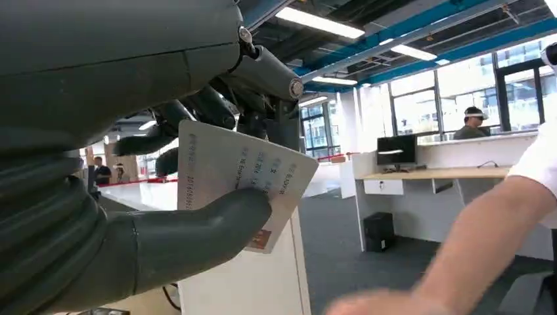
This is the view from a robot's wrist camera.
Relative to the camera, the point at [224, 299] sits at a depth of 41.1 cm.
